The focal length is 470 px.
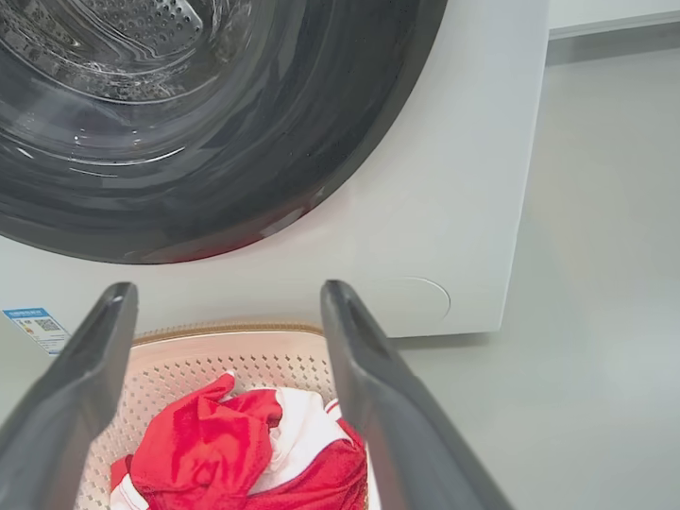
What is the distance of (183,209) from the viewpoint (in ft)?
1.282

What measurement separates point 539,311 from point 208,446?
16.72 inches

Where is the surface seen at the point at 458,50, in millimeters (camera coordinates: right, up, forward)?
(78, 138, 345)

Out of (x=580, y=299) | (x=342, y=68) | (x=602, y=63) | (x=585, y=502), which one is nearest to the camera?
(x=342, y=68)

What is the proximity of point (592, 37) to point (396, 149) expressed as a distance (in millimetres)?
949

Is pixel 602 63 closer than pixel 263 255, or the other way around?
pixel 263 255

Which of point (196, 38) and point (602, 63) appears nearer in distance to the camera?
point (196, 38)

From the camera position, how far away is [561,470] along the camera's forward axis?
0.476 meters

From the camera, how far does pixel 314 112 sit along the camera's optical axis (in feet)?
1.167

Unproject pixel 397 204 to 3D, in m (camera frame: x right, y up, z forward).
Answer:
(0.048, 0.044, 0.432)

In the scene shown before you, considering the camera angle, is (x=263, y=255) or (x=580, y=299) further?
(x=580, y=299)

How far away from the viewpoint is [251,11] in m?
0.340

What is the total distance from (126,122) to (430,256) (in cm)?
30.7

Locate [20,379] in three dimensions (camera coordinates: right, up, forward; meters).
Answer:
(-0.495, -0.193, 0.638)

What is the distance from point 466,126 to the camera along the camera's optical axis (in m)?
0.386

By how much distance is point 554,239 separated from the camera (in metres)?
0.703

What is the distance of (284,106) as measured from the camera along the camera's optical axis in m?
0.358

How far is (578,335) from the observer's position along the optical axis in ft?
1.921

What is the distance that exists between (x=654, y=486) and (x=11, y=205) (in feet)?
2.091

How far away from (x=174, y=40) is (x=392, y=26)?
0.571ft

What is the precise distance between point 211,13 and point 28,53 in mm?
160

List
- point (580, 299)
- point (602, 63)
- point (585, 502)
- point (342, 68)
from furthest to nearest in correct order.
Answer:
point (602, 63), point (580, 299), point (585, 502), point (342, 68)

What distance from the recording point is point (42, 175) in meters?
0.375
